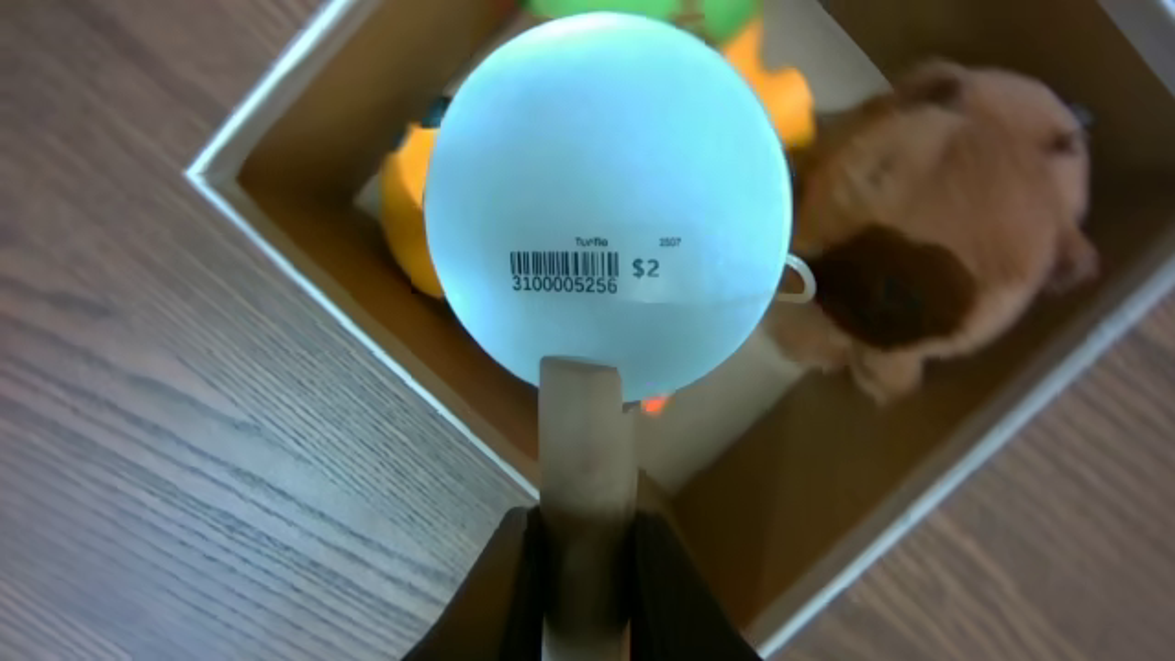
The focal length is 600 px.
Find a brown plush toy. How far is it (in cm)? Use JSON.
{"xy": [944, 175], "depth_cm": 13.9}
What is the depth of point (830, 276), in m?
0.156
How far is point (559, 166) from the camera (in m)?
0.071
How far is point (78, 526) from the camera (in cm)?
24.9
